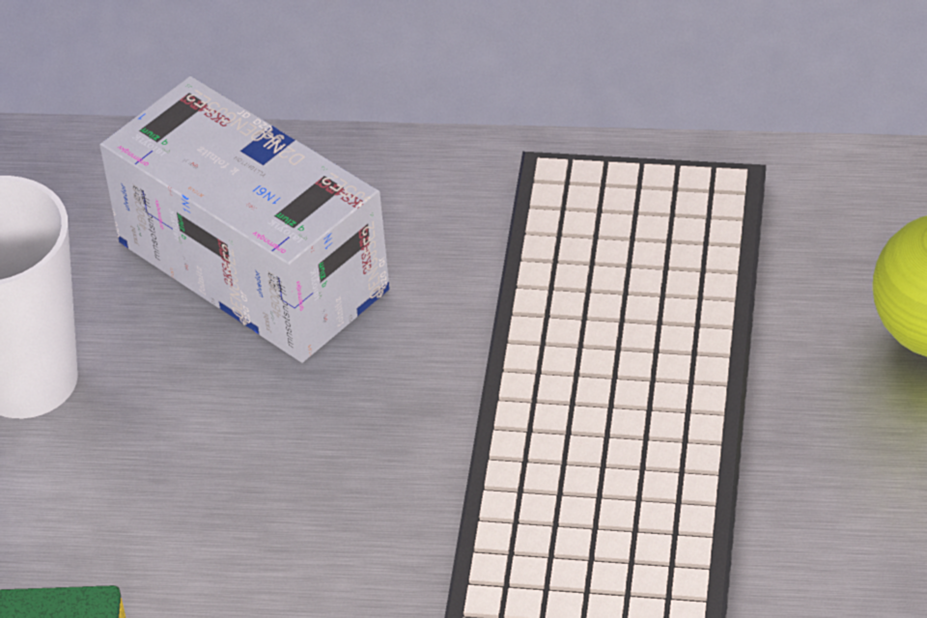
Query: Estimate, in the real 3D scene, the distance from the box at <247, 217> to the keyboard at <613, 393>. No need to be exact.
Result: 0.2 metres.
Query: Estimate, in the real 3D scene, the distance from the spot at pixel <261, 110> to the spot at pixel <590, 425>.
(A) 1.4 metres
(B) 0.9 metres
Result: (A)
Query: Estimate, in the real 3D scene, the distance from the spot at pixel <614, 454> to the spot at pixel <578, 286>.
(A) 0.3 metres
(B) 0.2 metres
(C) 0.1 metres
(D) 0.6 metres
Result: (C)
Query: Estimate, in the real 3D scene, the distance from the spot at pixel <520, 246> to the spot at pixel <233, 93>.
(A) 1.3 metres
(B) 2.2 metres
Result: (A)
